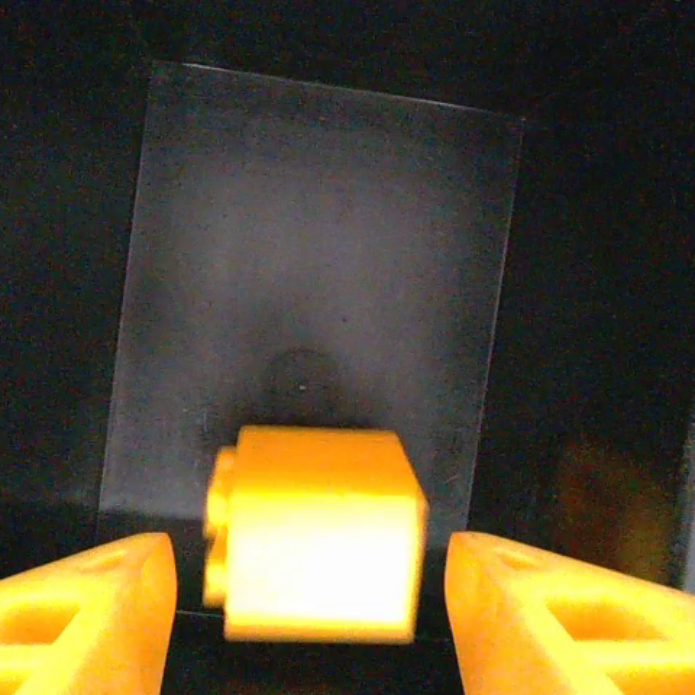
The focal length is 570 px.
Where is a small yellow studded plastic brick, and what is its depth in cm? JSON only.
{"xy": [314, 529], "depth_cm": 10.1}
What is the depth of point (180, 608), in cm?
15.0
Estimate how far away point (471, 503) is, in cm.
15.1
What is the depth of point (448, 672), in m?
0.140
